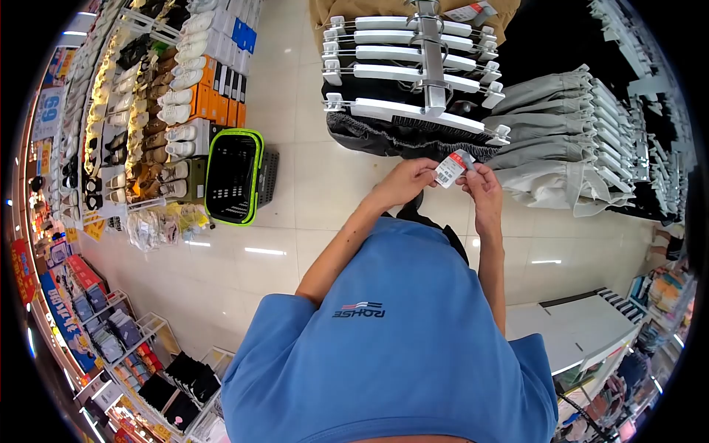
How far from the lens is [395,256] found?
34.7cm

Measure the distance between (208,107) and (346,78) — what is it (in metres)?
1.229

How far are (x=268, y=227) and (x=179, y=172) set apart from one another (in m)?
0.829

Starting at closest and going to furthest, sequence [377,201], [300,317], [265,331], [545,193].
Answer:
[265,331], [300,317], [377,201], [545,193]

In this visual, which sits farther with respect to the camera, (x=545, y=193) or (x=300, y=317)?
(x=545, y=193)

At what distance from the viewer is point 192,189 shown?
3.310 ft

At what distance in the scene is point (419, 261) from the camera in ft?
1.112

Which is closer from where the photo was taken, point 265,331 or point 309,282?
point 265,331

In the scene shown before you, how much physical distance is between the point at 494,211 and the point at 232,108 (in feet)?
5.601

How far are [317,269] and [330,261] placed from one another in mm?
30

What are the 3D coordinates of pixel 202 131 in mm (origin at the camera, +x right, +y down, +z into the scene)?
(-937, -558, 1069)

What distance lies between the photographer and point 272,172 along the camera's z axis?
1382 mm

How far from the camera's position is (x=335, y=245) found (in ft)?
1.320

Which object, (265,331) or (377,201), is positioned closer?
(265,331)

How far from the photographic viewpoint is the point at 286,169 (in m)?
1.536

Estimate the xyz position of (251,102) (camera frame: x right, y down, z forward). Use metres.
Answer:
(-0.879, -1.015, 1.575)

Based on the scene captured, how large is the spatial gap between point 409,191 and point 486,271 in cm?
23.0

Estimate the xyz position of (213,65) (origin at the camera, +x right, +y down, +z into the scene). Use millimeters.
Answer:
(-945, -1045, 1006)

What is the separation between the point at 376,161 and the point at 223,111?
1125 millimetres

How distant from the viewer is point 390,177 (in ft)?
1.273

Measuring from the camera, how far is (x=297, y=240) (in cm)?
162.8

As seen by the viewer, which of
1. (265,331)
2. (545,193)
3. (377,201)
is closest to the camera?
(265,331)

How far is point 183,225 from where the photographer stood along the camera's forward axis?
1.363m
